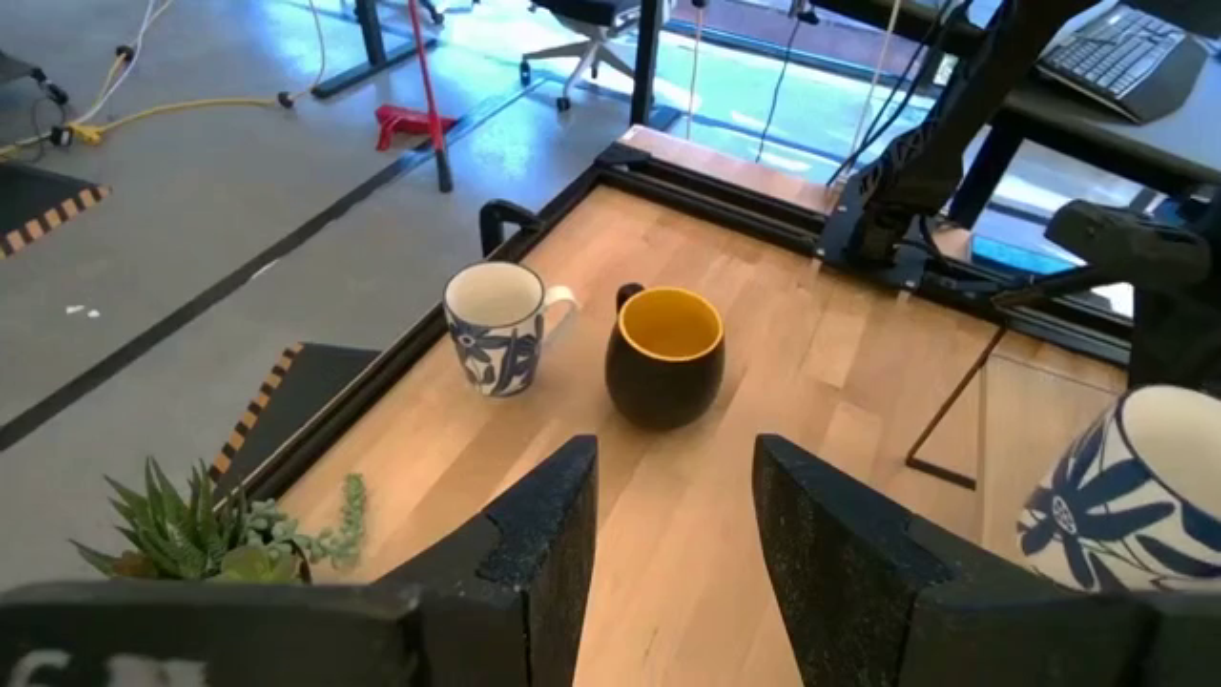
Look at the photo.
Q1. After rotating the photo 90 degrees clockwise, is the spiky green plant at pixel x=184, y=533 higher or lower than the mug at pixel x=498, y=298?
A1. higher

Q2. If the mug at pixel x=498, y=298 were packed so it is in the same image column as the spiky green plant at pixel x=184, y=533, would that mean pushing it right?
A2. no

